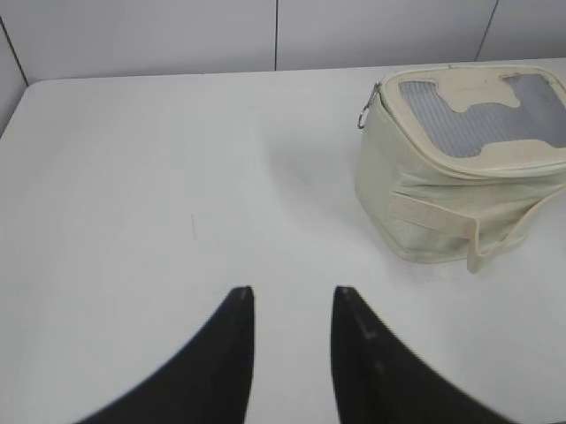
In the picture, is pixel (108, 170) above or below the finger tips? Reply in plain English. In the picture, pixel (108, 170) is above the finger tips.
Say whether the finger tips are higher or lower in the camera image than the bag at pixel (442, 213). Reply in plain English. The finger tips are lower in the camera image.
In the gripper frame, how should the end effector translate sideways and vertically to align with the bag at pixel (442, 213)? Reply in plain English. The in-plane displacement from the gripper axis to the bag at pixel (442, 213) amounts to 0.138 m right and 0.077 m down.
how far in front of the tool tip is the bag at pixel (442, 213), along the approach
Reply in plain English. Only counting the approach direction, the bag is forward of the fingertip plane by 0.260 m.
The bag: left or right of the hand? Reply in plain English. With the gripper as reference, the bag sits to the right.
